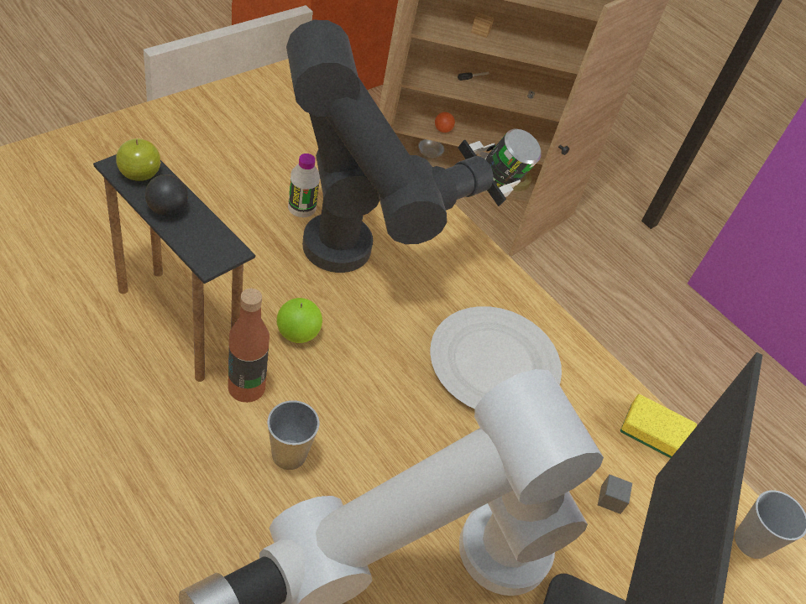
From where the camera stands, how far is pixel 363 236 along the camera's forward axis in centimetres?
161.3

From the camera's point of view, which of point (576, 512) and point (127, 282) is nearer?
point (576, 512)

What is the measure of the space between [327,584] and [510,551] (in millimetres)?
272

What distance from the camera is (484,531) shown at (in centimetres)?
126.0

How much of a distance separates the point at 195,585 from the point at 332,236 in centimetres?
69.3

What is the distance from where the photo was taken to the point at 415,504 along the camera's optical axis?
3.387 feet

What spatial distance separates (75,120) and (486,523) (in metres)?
2.221

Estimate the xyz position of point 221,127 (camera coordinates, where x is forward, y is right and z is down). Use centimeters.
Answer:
(179.5, -37.9, -36.5)

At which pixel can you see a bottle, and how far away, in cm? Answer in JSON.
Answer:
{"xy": [304, 187], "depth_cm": 160.7}

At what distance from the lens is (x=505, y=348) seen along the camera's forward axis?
153.7cm

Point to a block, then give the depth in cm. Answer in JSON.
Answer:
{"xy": [614, 494], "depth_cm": 134.2}

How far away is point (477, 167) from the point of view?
145.9 cm

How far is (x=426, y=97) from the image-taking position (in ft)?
9.727

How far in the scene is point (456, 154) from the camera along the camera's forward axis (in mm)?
3080

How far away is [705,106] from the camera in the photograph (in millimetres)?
2641

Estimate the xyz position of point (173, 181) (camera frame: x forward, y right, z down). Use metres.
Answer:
(1.205, -0.321, -0.169)

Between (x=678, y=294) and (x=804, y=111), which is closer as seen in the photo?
(x=804, y=111)

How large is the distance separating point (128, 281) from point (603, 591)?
92.8 cm

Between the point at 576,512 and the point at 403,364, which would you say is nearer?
the point at 576,512
